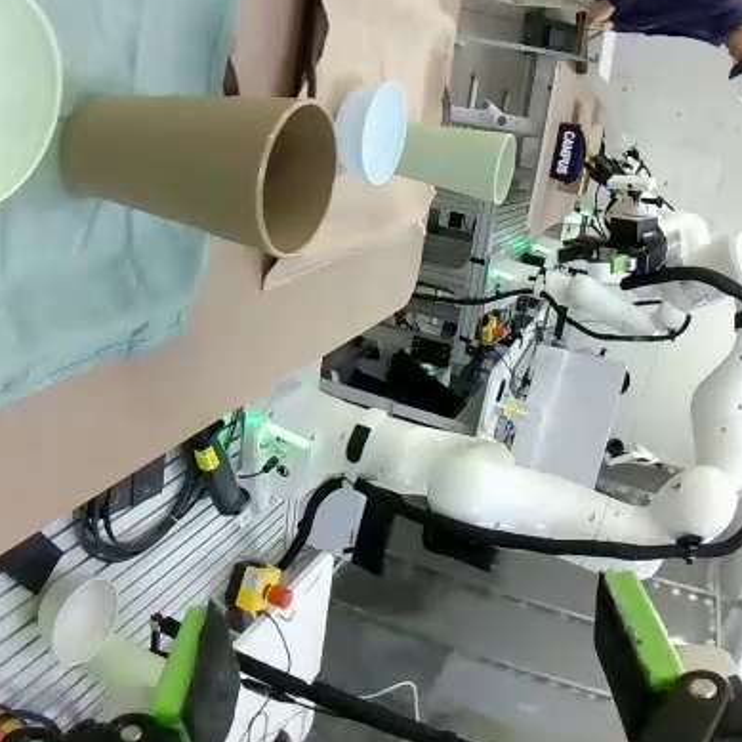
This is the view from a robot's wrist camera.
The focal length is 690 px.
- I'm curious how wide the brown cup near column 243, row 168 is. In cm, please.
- 7.1 cm.
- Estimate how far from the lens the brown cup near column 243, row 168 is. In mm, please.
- 336 mm.
